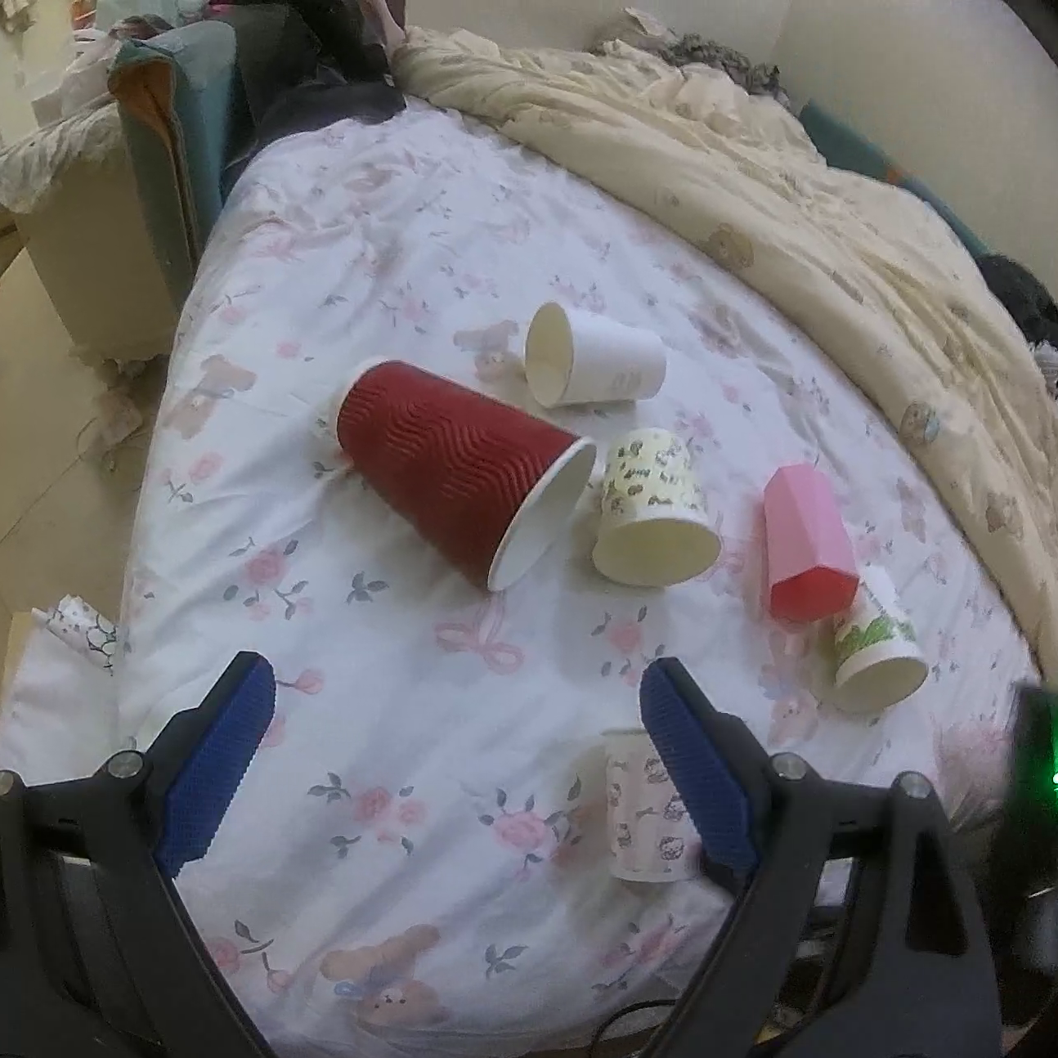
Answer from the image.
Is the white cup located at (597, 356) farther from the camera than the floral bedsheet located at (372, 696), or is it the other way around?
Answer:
white cup
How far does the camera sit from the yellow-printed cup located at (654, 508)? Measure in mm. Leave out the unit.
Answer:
237
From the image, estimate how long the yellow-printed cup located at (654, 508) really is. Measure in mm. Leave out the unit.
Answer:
90
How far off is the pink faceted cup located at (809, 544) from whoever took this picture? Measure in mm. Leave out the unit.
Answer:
250
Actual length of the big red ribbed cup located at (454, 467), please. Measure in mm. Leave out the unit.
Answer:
139
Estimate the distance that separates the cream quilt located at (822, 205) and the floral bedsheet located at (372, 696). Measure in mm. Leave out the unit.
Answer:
981
